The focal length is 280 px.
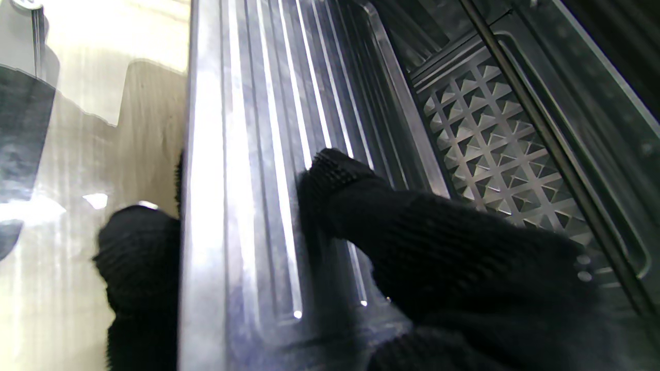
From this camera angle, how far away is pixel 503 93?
241 mm

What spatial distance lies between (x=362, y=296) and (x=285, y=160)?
56 millimetres

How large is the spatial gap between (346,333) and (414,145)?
0.394ft

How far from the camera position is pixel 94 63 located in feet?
0.520

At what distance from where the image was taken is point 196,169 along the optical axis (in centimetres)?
7.1

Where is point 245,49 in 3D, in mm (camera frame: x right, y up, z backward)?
(-29, 54, -113)

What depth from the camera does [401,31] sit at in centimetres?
24.5

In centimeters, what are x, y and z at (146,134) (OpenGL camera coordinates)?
(-9.9, 2.9, -16.3)

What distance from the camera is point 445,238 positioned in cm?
5.7

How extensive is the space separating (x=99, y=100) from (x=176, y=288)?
14.2cm

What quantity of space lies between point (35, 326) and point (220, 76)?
0.117m

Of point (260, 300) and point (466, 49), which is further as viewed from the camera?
point (466, 49)

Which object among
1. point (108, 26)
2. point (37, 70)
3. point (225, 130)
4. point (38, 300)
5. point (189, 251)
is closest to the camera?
point (189, 251)

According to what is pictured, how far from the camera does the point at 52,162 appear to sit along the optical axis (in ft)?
0.418

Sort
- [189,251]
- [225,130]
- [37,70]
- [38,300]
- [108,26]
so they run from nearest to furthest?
[189,251], [225,130], [38,300], [37,70], [108,26]

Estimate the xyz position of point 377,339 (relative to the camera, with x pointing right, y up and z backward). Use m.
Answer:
(0.020, -0.052, -0.095)

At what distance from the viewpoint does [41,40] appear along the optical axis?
0.472 ft

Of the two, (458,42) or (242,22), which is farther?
(458,42)

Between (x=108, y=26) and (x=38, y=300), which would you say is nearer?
(x=38, y=300)

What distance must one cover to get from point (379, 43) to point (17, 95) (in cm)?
20.8

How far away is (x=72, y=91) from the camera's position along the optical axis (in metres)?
0.145

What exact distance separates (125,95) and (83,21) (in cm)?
5.1

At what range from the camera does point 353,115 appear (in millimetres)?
147
